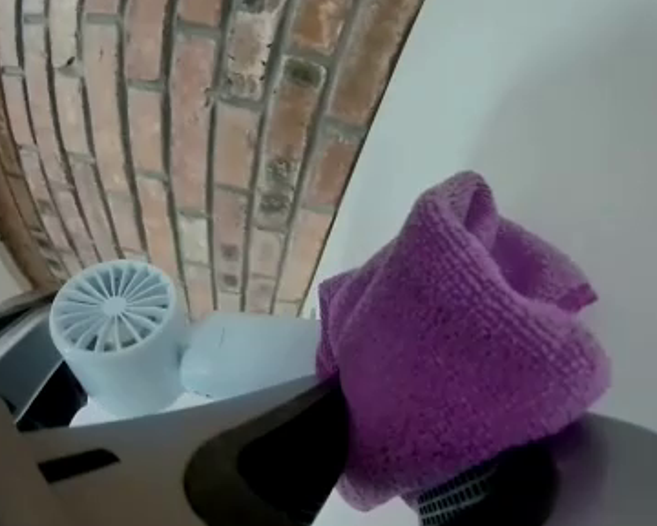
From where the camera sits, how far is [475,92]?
13.1cm

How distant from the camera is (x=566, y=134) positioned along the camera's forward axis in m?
0.078

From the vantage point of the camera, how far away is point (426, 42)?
0.185 m

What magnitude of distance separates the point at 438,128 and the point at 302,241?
11.86 inches

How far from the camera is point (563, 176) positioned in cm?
8.2

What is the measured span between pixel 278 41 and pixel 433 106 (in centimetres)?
17.5

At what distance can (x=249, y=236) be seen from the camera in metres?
0.430

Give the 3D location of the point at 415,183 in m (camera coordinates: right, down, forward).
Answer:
(0.065, -0.060, 0.196)

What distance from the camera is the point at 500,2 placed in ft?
0.334

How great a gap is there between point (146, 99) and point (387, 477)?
0.395 metres

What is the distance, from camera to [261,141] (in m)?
0.312

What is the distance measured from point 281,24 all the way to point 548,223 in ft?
0.937

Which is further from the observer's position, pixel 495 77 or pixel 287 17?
pixel 287 17

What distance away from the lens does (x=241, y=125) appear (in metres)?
0.297

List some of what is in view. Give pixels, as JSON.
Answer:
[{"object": "cloth", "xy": [458, 331]}]

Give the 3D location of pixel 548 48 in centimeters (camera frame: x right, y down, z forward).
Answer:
(9.8, -9.9, 7.9)

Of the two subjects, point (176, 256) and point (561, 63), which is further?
point (176, 256)

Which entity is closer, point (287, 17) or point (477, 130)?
point (477, 130)
